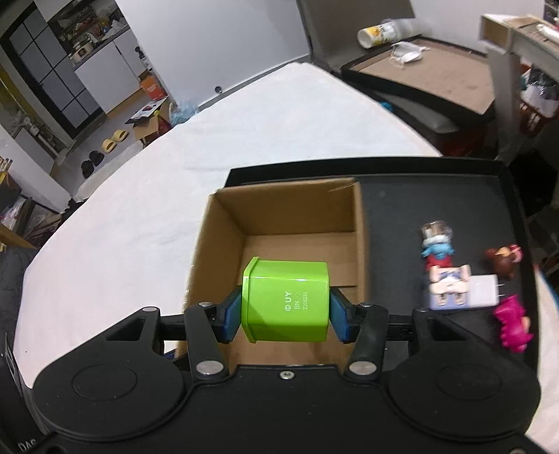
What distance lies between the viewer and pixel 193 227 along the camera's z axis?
396mm

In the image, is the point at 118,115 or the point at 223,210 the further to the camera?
the point at 118,115

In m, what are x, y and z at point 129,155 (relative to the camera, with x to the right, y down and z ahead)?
(-1.055, -0.495, 1.461)

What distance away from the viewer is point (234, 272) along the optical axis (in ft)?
0.98

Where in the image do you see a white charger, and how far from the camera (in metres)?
[482, 290], 0.216 metres

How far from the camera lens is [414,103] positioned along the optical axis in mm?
430

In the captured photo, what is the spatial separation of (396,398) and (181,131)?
645 millimetres

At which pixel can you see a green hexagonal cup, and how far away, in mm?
(287,304), 124 mm

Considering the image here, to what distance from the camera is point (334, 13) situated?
537 millimetres

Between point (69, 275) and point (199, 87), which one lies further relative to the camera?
point (199, 87)

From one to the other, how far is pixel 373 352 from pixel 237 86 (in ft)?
5.47

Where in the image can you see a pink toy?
(512,327)

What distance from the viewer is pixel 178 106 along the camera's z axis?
4.329ft

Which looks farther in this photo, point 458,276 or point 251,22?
point 251,22

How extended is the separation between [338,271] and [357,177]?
14.1cm

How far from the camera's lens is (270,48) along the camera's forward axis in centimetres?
130.9

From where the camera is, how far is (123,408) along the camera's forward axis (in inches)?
1.41

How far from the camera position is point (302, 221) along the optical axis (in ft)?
0.99

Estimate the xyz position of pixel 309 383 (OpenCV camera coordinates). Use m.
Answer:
(0.005, 0.035, 0.052)

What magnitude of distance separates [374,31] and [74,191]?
2.22 meters
